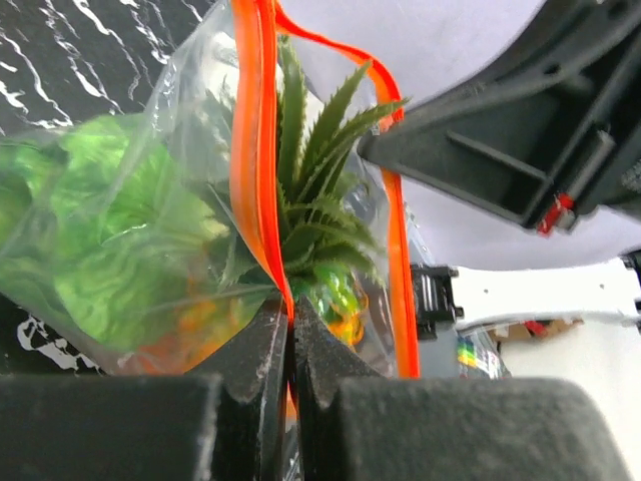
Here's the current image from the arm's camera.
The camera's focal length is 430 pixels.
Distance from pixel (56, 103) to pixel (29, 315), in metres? Around 0.181 metres.
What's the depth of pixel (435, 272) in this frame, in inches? Around 20.0 inches.
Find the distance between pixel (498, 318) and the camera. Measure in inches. Around 19.4 inches.
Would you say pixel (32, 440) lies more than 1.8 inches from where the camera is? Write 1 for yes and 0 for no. 0
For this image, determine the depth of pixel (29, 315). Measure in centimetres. Around 30.0 centimetres.
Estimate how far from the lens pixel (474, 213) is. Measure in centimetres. Around 77.1 centimetres.
